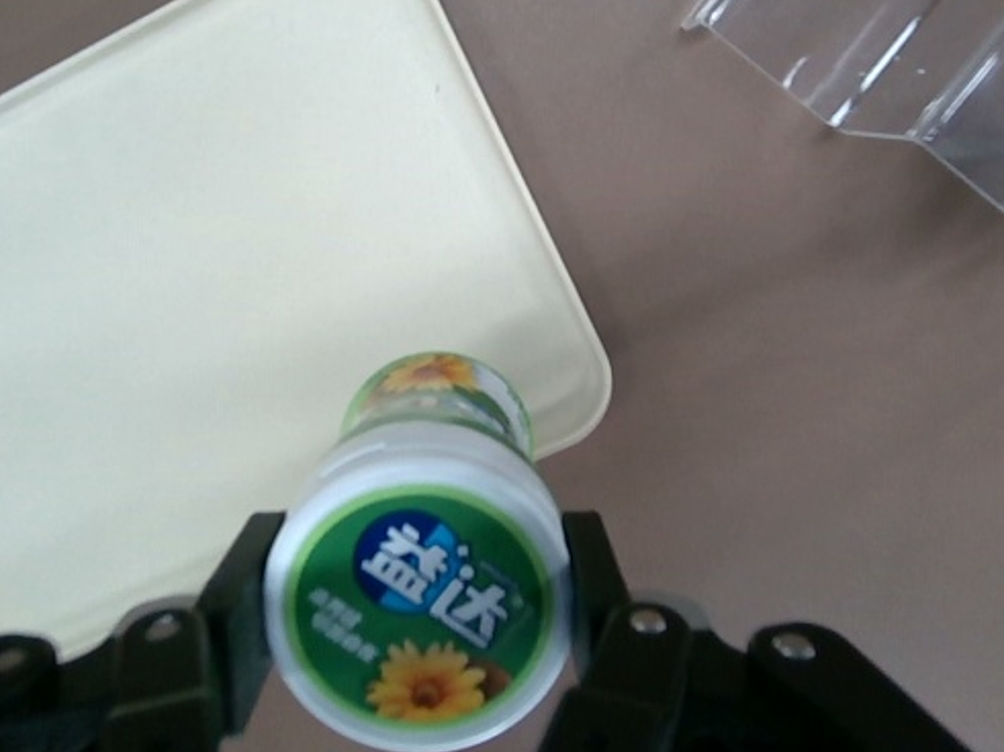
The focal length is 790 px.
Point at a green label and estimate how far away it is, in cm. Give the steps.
Pixel: (420, 607)
Edge pixels: (309, 670), (529, 544)
Size in the image = sqrt((529 - 309)**2 + (670 - 544)**2) = 254 px
Real size ~ 4.4 cm
Distance from the camera = focal length * real size / size in the image = 790 * 4.4 / 254 = 13.7 cm
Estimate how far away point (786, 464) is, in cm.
39.0
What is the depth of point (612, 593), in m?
0.114
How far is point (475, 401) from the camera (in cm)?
18.6
